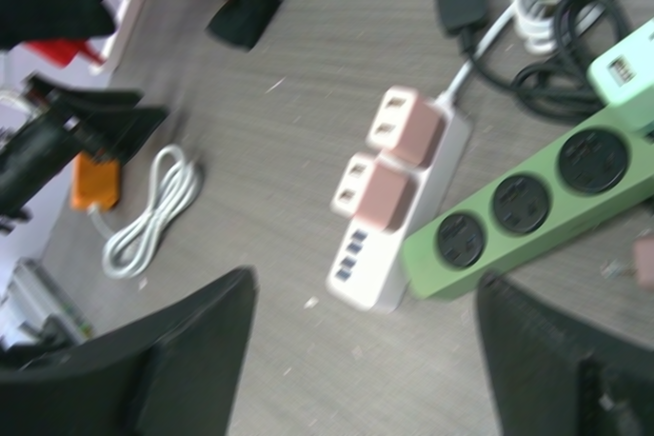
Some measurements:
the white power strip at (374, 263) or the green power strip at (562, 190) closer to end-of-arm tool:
the green power strip
